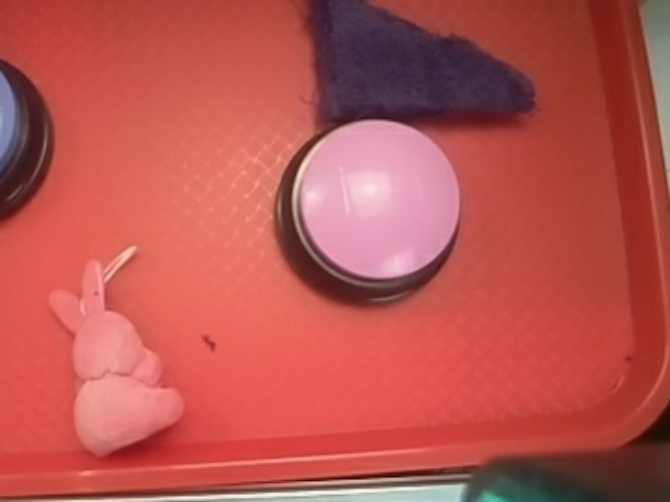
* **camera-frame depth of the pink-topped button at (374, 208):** 310 millimeters
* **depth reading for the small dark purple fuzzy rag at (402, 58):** 352 millimeters
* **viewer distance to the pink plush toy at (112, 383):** 275 millimeters
